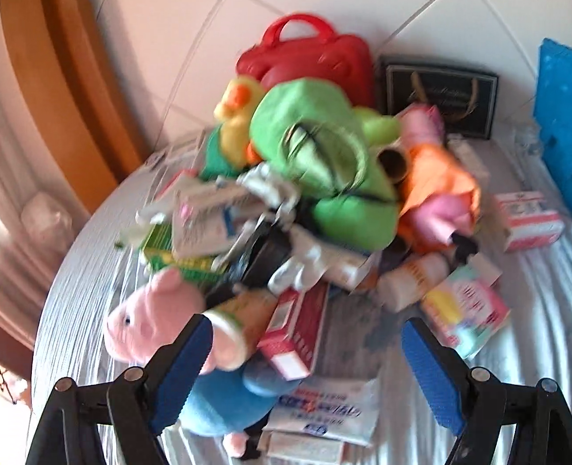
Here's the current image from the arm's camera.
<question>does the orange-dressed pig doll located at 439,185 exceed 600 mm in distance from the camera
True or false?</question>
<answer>false</answer>
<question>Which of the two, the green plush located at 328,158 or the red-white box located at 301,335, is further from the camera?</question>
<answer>green plush</answer>
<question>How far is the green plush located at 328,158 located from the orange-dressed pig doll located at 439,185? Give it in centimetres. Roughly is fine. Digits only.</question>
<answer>13</answer>
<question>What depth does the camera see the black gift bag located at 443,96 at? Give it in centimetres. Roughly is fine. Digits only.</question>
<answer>50</answer>
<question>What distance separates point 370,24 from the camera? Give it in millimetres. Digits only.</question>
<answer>537</answer>
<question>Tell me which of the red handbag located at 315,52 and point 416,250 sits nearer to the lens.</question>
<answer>point 416,250</answer>
